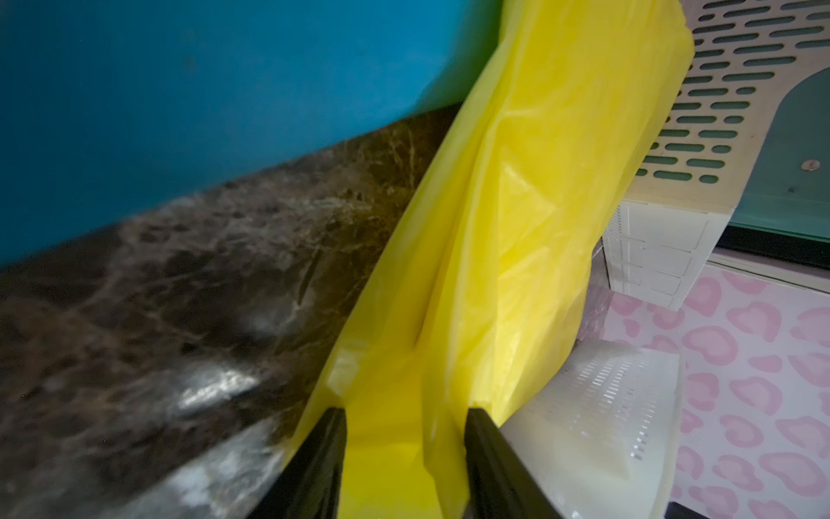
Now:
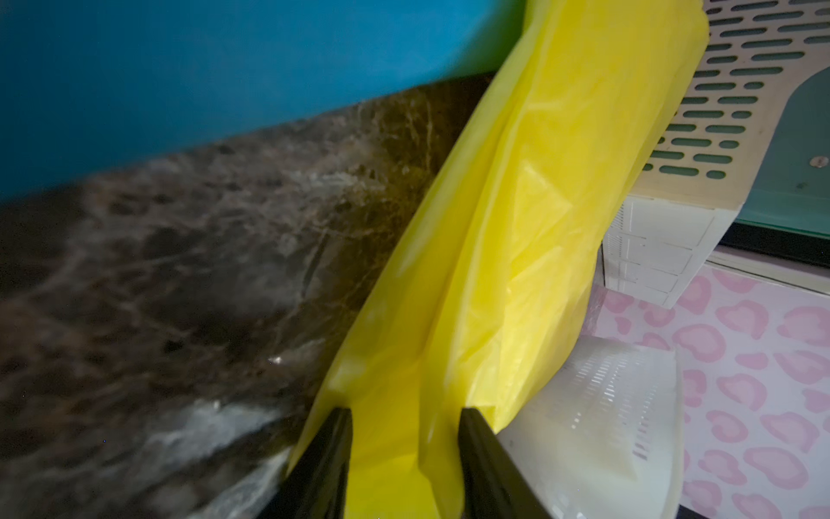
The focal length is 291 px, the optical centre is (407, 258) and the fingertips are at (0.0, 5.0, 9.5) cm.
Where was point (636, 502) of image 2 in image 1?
[629, 502]
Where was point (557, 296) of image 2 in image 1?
[547, 297]
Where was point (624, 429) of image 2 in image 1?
[621, 431]
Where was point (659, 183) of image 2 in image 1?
[653, 188]
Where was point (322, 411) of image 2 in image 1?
[317, 407]
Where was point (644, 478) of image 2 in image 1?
[636, 477]
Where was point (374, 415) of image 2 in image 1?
[368, 409]
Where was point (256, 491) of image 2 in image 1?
[261, 477]
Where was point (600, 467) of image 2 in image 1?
[596, 468]
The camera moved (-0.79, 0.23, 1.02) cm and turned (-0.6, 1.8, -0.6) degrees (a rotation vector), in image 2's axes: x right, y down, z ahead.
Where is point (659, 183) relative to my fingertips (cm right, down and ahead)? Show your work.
Match in image 1: (653, 188)
Lens distortion: small
With the camera's turn undone = (653, 188) rotated by (0.6, -1.8, 0.6) degrees = (639, 189)
Shift in x = 639 - 659 = -20 px
Pixels from centre = 639 - 407 = 232 px
Depth = (focal length * move right - pixels from centre * move ahead) / shift = (291 * (-0.79) - 232 * 1.02) / (-20) = (-229.89 - 236.64) / (-20) = -466.53 / (-20) = 23.3 cm
Right of the camera ≈ 20.3 cm
Down from the camera ≈ -5.7 cm
Offset = (right, down, depth) - fingertips = (20.3, -5.7, 23.3) - (0.0, 5.0, 9.5) = (20.3, -10.7, 13.8) cm
Between the fingers? no
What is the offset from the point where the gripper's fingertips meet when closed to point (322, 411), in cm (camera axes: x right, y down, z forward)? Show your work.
Match in image 1: (317, 407)
Lens distortion: small
With the camera's turn undone = (317, 407) rotated by (0.6, -1.8, 0.6) degrees = (306, 404)
Shift in x = 306 - 322 = -16 px
Pixels from centre = 306 - 407 = -101 px
Depth = (focal length * move right - pixels from centre * move ahead) / shift = (291 * (-0.79) - (-101) * 1.02) / (-16) = (-229.89 - (-103.02)) / (-16) = -126.87 / (-16) = 7.9 cm
Right of the camera ≈ -2.3 cm
Down from the camera ≈ 3.9 cm
Offset = (right, down, depth) - fingertips = (-2.3, 3.9, 7.9) - (0.0, 5.0, 9.5) = (-2.3, -1.1, -1.6) cm
Between the fingers? maybe
